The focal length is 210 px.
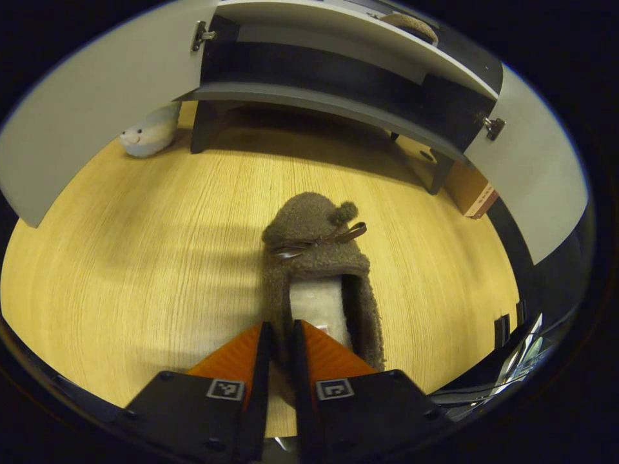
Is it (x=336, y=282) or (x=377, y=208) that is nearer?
(x=336, y=282)

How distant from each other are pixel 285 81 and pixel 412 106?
337 millimetres

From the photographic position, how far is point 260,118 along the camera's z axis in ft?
1.24

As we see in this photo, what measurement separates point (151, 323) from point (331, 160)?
1.189 ft

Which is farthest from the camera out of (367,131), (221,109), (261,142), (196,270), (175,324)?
(367,131)

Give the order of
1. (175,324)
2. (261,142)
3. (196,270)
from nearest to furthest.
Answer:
(175,324)
(196,270)
(261,142)

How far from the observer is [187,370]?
4.44 inches

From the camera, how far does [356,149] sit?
0.39 metres

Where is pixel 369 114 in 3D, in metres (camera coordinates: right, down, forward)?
(0.086, -0.177, 0.227)

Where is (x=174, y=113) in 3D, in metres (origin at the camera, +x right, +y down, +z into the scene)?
(-0.193, -0.208, 0.210)

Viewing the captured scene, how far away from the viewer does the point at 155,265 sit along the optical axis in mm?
158

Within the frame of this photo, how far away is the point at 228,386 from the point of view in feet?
0.19

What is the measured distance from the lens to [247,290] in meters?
0.18

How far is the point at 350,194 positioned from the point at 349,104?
0.491ft

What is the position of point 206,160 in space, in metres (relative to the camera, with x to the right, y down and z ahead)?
(-0.149, -0.122, 0.262)

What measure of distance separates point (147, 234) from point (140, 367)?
161 mm

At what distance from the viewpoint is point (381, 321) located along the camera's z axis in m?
0.19

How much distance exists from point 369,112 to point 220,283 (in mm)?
301

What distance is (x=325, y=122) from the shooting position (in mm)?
449

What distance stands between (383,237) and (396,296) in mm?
89

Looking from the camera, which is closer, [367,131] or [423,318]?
[423,318]

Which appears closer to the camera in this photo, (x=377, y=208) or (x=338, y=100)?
(x=338, y=100)

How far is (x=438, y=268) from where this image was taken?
26.2cm
